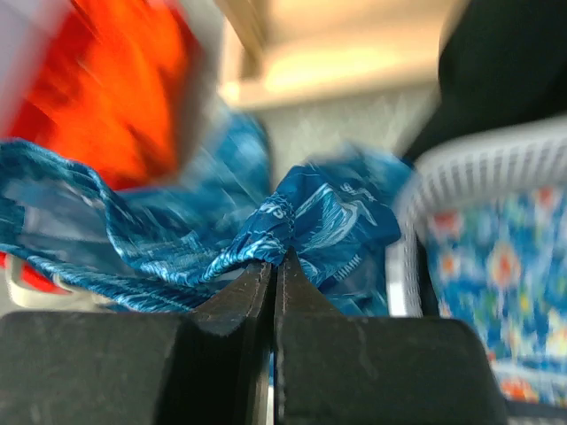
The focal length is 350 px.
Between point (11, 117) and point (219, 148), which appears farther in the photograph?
point (11, 117)

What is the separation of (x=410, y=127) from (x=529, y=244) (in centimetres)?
18.6

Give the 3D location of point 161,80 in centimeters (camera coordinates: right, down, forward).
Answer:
(-17.8, -18.1, 47.8)

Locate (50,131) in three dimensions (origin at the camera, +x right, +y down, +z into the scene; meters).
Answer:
(-0.427, -0.141, 0.611)

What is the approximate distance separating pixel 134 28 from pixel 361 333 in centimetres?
61.0

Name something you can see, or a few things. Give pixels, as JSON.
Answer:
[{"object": "shorts", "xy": [301, 217]}]

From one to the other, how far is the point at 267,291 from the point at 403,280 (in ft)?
0.738

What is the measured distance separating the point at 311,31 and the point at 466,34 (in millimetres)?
366

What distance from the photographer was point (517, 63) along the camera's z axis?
0.183 meters

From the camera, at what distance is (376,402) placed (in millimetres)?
29

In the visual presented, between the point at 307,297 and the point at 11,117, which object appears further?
the point at 11,117

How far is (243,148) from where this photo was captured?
465mm

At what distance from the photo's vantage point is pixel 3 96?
68.6cm

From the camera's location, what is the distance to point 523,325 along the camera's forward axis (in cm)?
28.2

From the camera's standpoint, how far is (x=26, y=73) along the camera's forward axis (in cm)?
59.9

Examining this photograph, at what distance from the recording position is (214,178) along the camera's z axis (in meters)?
0.456

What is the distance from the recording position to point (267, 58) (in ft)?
1.653
